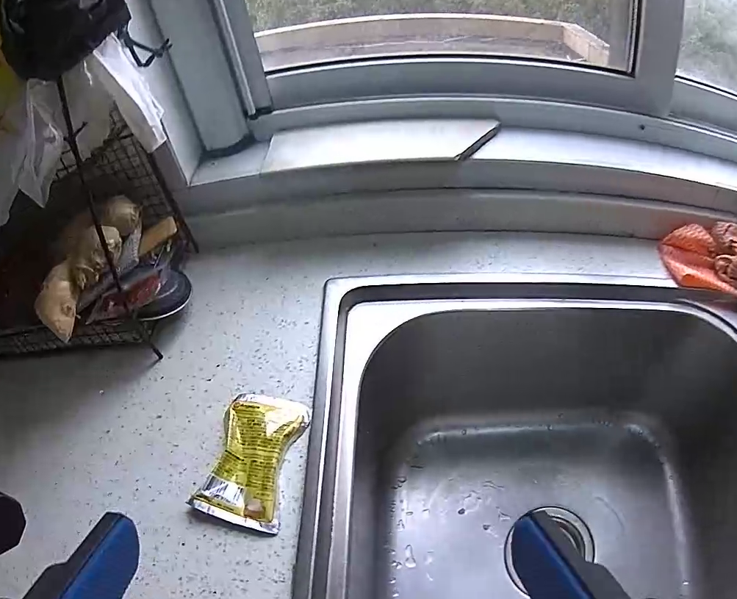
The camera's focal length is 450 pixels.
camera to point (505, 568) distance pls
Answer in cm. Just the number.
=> 39.5
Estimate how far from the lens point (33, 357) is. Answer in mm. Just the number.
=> 398
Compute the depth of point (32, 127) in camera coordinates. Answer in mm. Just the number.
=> 232
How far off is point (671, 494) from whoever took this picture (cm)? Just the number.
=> 41.3
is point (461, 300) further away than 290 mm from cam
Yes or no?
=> Yes
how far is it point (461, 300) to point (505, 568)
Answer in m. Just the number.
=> 0.281
